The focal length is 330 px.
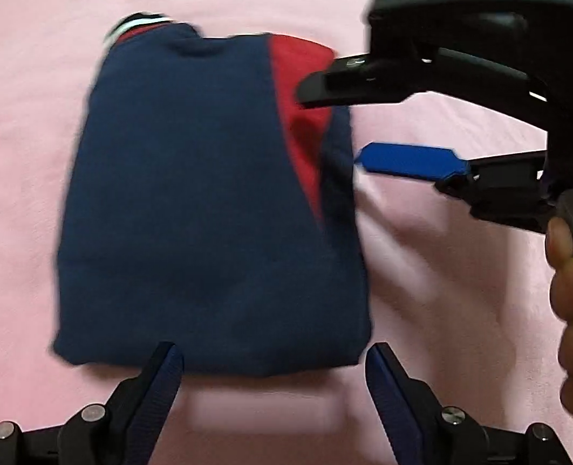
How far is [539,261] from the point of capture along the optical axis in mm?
171

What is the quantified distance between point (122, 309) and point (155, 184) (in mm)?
55

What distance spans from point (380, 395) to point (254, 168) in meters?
0.105

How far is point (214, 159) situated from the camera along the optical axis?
0.146 meters

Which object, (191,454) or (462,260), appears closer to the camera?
(191,454)

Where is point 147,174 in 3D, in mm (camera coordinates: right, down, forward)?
(-61, -27, 139)

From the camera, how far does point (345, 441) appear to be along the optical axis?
0.121 meters

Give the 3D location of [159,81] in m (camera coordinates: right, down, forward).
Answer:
(-0.066, -0.083, 0.158)

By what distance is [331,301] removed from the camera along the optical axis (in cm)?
13.1

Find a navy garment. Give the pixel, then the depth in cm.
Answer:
(185, 201), 13.7 cm

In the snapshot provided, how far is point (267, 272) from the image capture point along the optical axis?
0.132 metres

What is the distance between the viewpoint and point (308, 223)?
0.143 metres

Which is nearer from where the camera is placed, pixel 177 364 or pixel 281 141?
pixel 177 364

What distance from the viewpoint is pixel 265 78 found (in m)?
0.166

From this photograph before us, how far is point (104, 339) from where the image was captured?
0.117 meters

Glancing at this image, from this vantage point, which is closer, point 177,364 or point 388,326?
point 177,364

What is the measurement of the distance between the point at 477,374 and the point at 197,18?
1.013ft

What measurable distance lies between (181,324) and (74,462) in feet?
0.267
